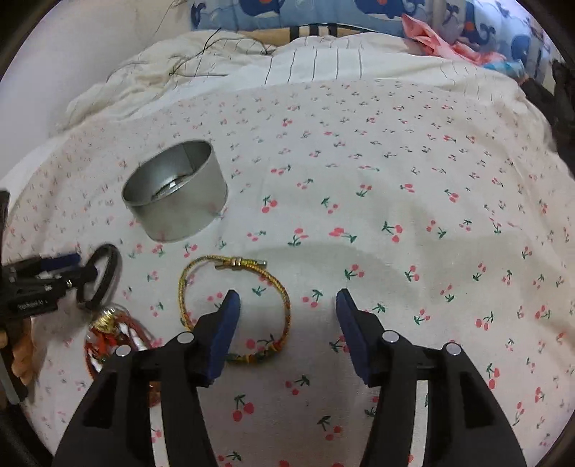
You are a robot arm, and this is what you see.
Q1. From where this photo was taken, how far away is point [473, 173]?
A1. Point [473, 173] sits about 16.3 cm away.

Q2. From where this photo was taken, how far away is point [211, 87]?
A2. Point [211, 87] sits about 41.5 cm away.

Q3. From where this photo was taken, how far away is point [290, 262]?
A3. Point [290, 262] sits about 14.4 cm away.

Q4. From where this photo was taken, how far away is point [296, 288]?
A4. Point [296, 288] sits about 13.5 cm away.

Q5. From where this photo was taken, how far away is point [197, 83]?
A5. Point [197, 83] sits about 47.0 cm away.

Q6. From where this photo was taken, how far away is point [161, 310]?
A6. Point [161, 310] sits about 14.0 cm away.

